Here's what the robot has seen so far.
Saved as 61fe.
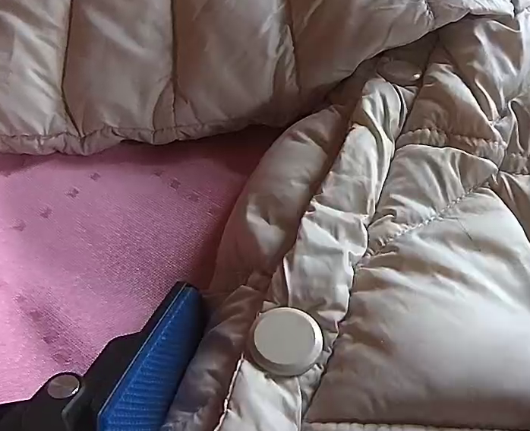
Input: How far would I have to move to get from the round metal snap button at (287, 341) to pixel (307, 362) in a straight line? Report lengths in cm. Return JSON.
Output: {"value_cm": 0.5}
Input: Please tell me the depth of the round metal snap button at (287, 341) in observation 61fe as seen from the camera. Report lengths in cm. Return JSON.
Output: {"value_cm": 8.5}
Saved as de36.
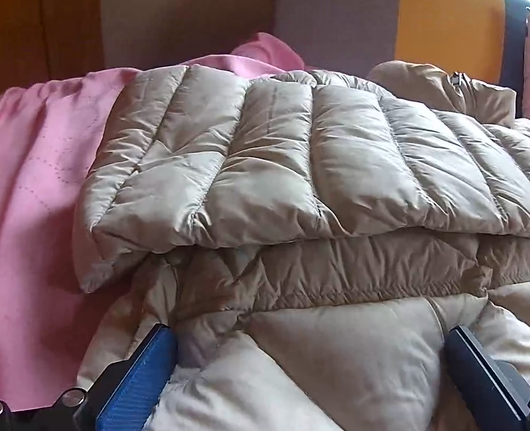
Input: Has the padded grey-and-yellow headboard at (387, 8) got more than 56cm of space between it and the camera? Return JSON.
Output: {"value": true}
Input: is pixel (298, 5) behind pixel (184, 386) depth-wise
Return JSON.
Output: {"value": true}
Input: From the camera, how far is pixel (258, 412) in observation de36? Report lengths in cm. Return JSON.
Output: {"value_cm": 8.3}
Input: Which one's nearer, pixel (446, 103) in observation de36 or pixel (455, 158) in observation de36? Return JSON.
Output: {"value": "pixel (455, 158) in observation de36"}
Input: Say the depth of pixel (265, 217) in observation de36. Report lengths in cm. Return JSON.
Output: {"value_cm": 11.6}
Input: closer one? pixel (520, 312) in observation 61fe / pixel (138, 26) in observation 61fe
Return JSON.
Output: {"value": "pixel (520, 312) in observation 61fe"}
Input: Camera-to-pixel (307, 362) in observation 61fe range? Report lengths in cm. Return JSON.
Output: {"value_cm": 8.3}
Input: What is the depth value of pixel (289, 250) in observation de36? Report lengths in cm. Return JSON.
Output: {"value_cm": 12.1}
